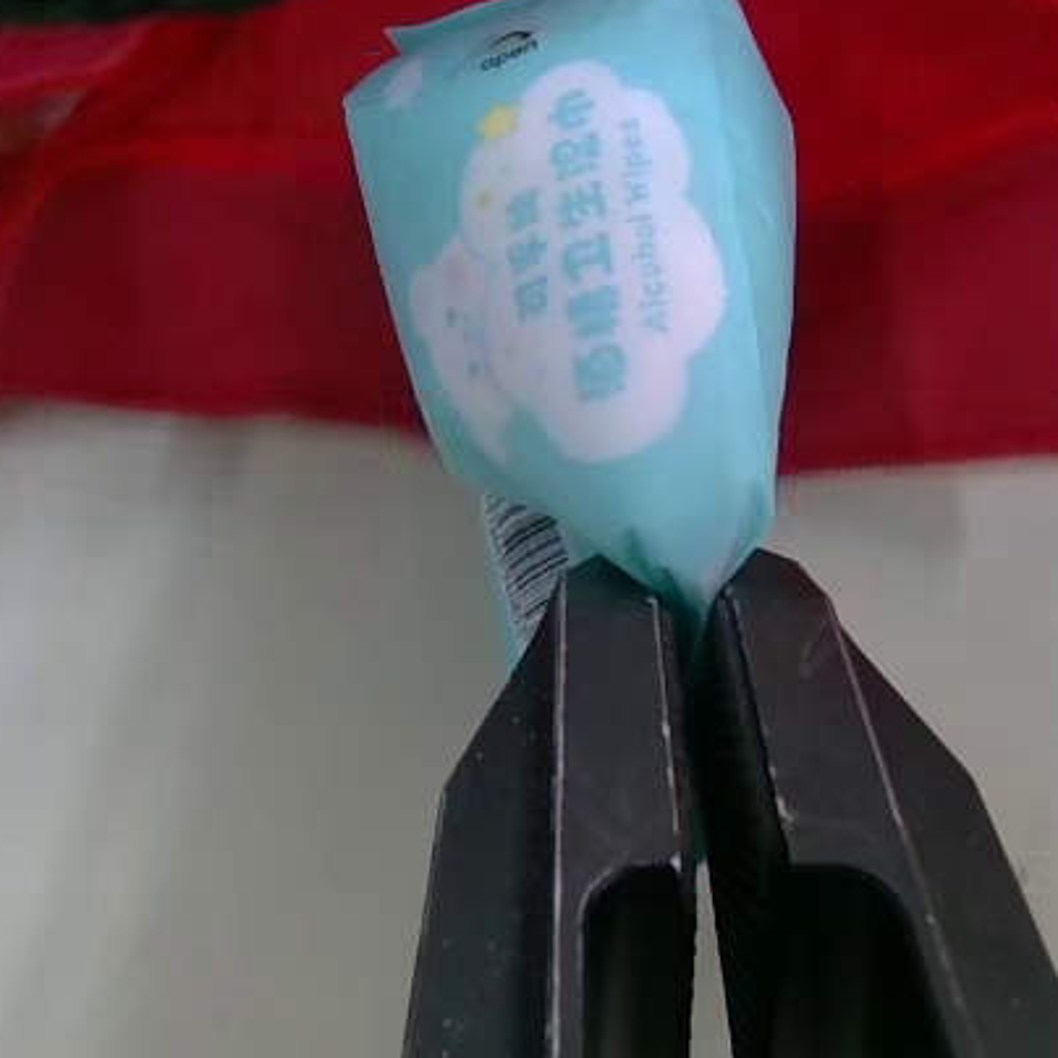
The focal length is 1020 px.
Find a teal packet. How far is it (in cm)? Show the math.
Pixel: (574, 147)
Edges: (404, 351), (795, 234)
Span in the image = sqrt((795 - 404)^2 + (351 - 234)^2) = 408 px
Actual span: about 3.9 cm
Depth = focal length * actual span / span in the image = 1020 * 3.9 / 408 = 9.8 cm
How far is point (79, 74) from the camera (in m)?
0.161
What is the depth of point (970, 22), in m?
0.113
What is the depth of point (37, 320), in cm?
17.1
